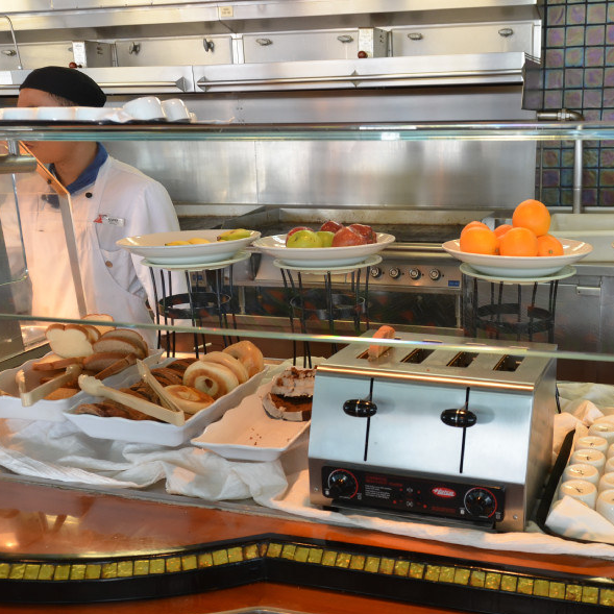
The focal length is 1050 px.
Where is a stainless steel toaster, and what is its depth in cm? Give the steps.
Pixel: (433, 431)
Edge pixels: (311, 435), (553, 428)
Apparent size = sqrt((553 - 311)^2 + (435 - 428)^2) = 242 px
Real size ≈ 35.7 cm
Distance = focal length * real size / apparent size = 1050 * 35.7 / 242 = 154.9 cm
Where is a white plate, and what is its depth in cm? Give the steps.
Pixel: (160, 427)
Edge pixels: (66, 418), (255, 391)
Apparent size = sqrt((255 - 66)^2 + (418 - 391)^2) = 191 px
Real size ≈ 31.7 cm
Distance = focal length * real size / apparent size = 1050 * 31.7 / 191 = 174.3 cm
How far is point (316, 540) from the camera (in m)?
1.568
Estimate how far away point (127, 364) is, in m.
1.886
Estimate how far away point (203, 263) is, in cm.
165.5
